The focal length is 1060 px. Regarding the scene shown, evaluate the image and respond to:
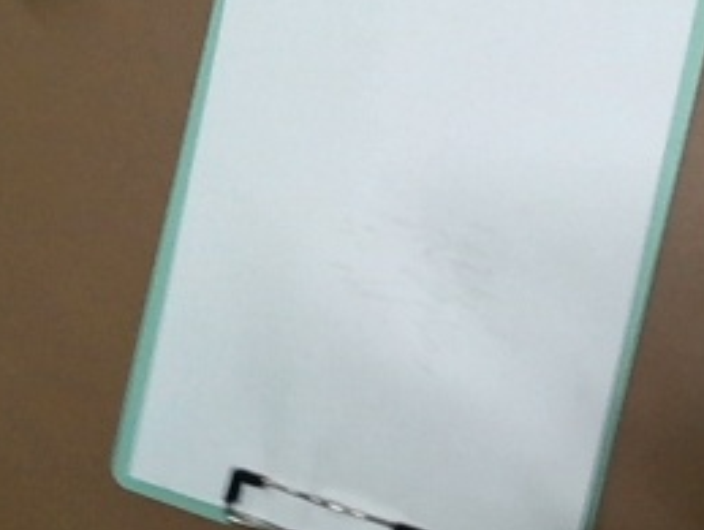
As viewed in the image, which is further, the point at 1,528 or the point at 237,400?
the point at 1,528

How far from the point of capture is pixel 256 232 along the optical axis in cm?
47.9

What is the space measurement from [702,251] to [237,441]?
8.65 inches

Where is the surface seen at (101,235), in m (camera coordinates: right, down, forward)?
(-0.114, -0.014, 0.517)

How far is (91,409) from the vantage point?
519 mm

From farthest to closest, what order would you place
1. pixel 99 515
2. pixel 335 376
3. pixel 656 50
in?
pixel 99 515, pixel 335 376, pixel 656 50

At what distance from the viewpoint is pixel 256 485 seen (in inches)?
18.55

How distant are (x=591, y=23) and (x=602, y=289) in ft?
0.352

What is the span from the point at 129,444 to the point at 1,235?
0.123 m

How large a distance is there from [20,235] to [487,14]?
0.253 metres

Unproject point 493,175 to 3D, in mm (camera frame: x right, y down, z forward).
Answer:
(58, -37, 430)

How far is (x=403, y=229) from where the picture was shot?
1.466 ft

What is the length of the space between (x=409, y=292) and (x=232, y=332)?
0.087 metres

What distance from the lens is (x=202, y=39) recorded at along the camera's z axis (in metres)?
0.495

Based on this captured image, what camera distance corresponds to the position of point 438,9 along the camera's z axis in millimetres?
442

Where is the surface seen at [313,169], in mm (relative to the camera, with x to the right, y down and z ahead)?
(-15, -41, 467)

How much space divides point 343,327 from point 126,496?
13.7 cm

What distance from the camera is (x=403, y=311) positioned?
17.55 inches

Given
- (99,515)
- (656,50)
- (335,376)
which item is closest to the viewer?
(656,50)

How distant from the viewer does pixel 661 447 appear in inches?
15.70

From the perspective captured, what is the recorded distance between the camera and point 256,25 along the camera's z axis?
48.1cm

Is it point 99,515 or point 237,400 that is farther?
point 99,515

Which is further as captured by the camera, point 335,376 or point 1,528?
point 1,528
